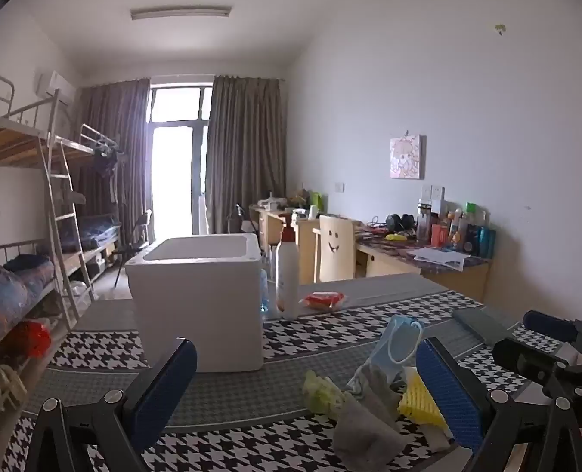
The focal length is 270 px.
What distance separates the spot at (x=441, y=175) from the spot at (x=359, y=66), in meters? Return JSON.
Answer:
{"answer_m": 1.387}
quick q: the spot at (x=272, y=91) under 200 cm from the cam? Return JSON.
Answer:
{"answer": false}
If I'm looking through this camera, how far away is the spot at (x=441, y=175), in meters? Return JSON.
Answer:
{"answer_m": 1.360}
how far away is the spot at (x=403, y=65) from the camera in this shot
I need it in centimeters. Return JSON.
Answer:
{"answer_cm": 151.2}
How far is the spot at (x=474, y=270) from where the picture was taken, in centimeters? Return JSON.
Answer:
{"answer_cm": 94.3}
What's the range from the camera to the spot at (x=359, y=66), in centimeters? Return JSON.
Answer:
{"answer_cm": 200.9}
